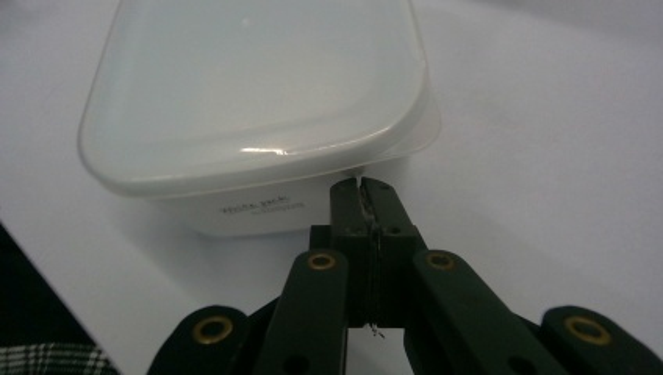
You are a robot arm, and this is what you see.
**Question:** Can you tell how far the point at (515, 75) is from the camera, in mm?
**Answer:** 181 mm

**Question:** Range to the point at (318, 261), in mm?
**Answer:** 75 mm

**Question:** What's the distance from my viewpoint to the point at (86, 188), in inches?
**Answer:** 7.7 in

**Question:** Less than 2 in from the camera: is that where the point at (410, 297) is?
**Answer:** no

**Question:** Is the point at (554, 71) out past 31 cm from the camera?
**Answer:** no

